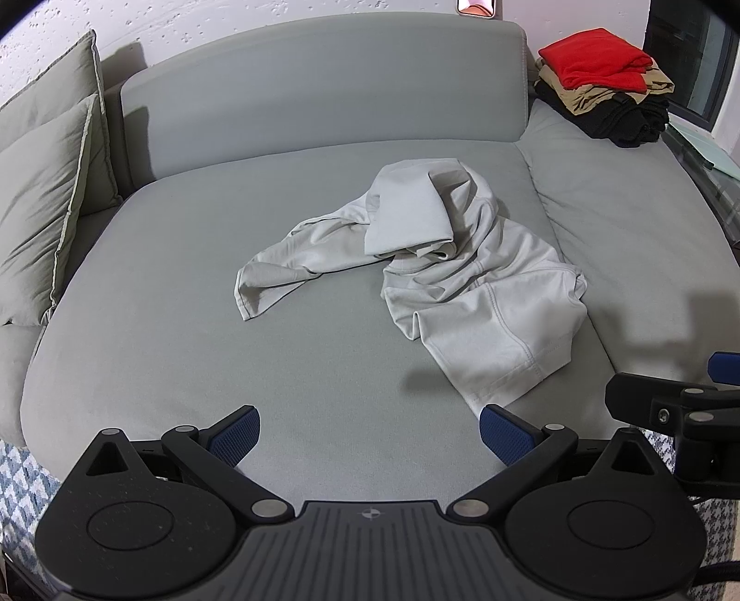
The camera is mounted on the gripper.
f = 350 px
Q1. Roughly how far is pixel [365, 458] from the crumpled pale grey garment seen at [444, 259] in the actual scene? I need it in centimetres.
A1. about 22.5 cm

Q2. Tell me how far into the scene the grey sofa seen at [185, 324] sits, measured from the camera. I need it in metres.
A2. about 0.356 m

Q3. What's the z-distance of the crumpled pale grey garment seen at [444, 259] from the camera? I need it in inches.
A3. about 14.5 in

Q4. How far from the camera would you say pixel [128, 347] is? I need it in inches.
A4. about 13.8 in

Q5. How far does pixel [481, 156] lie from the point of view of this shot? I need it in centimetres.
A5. about 51.1 cm

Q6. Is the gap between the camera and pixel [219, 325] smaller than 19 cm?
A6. no

